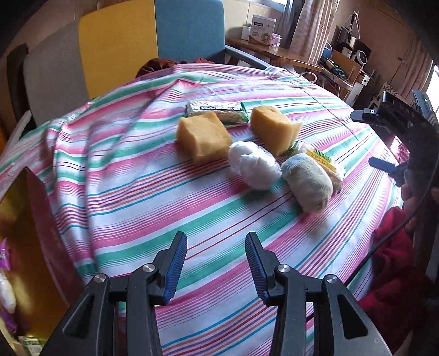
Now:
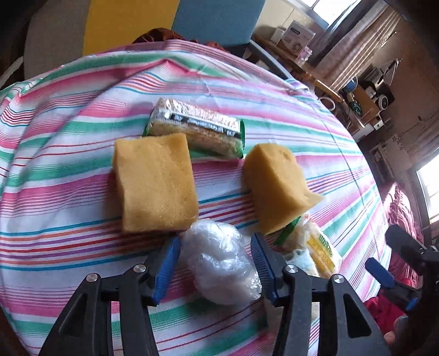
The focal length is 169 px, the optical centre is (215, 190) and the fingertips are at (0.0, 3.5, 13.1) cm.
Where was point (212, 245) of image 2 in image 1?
[245, 149]
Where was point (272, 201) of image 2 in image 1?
[271, 132]
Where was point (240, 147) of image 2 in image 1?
[245, 115]
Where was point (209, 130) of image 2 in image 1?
[224, 110]
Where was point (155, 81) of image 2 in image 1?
[177, 94]
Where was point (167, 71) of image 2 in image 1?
[181, 86]
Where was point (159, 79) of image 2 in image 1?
[179, 92]
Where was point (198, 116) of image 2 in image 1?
[215, 105]
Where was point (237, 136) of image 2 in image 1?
[241, 110]
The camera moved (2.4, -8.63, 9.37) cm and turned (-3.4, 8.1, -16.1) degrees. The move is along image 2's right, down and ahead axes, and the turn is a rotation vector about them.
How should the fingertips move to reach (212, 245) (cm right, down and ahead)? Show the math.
In image 1: (245, 149)
Lens distortion: small
With the camera's turn undone = (245, 149) rotated by (3.4, -8.1, 16.1) degrees = (233, 146)
Shift in y = 146 - 245 = -99 px
Pixels from centre = 146 - 190 = -44 px
Depth = (focal length × move down - pixels from centre × move ahead) / shift = (169 × (-8.63) - (-44) × 9.37) / (-99) = (-1458.47 - (-412.28)) / (-99) = -1046.19 / (-99) = 10.6 cm
Right of the camera ≈ -0.2 cm
Down from the camera ≈ 3.6 cm
From the fingertips = (right, down, depth) - fingertips = (-0.2, 3.6, 10.6) - (0.0, 3.5, 13.1) = (-0.2, 0.1, -2.5) cm
Between the fingers? yes
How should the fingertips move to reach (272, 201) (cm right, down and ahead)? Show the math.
In image 1: (271, 132)
Lens distortion: too large to triangulate
Depth by eye ≈ 13.6 cm
Right of the camera ≈ 4.8 cm
Down from the camera ≈ 0.9 cm
From the fingertips = (right, down, depth) - fingertips = (4.8, 0.9, 13.6) - (0.0, 3.5, 13.1) = (4.8, -2.6, 0.5) cm
Between the fingers? no
